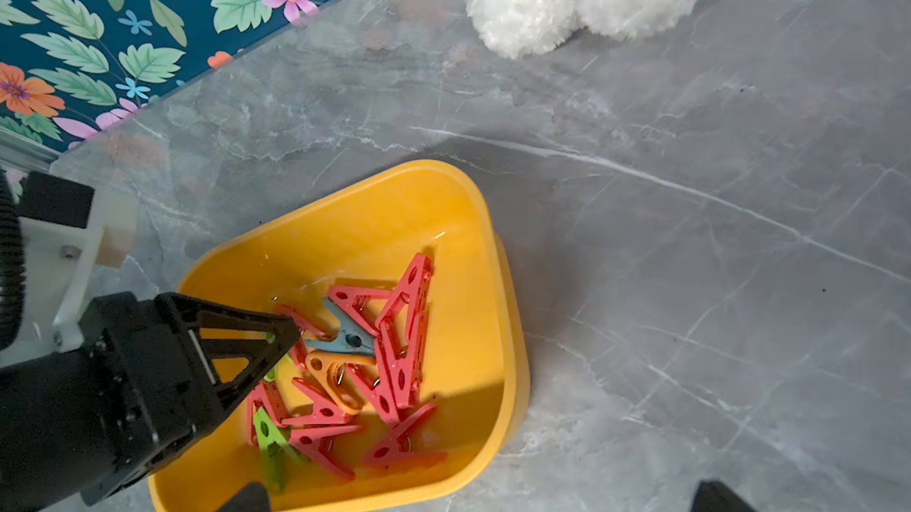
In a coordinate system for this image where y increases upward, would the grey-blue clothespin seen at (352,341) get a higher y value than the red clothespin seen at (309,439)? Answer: yes
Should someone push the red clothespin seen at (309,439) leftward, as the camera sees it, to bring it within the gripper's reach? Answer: no
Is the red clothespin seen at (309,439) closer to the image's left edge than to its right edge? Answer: yes
